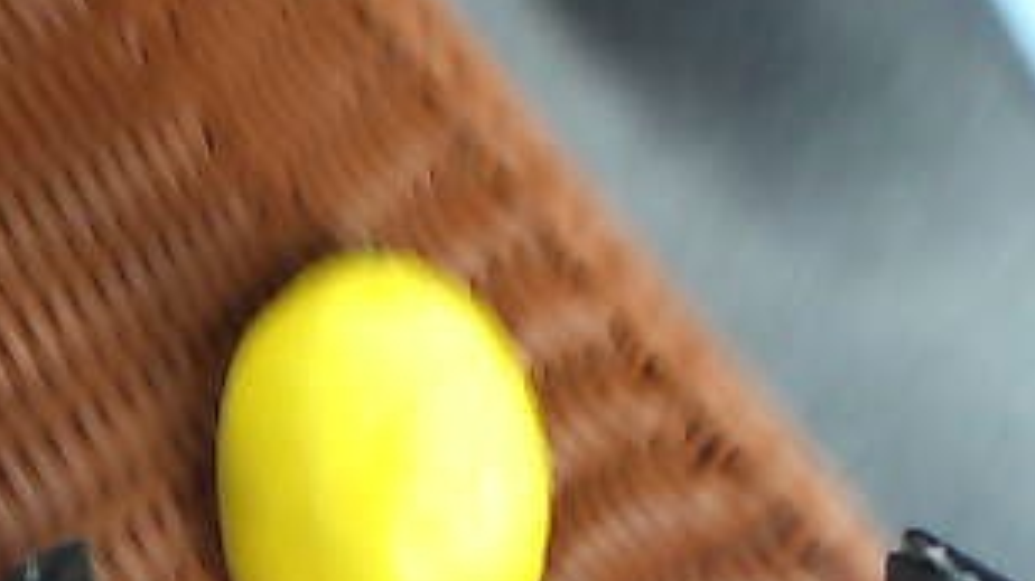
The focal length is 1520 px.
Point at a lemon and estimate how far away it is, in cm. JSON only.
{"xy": [388, 475], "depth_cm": 24.3}
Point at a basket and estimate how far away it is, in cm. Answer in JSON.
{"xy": [136, 142], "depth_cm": 31.2}
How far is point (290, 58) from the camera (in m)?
0.297
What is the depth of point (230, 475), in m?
0.258
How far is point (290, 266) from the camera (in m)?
0.309
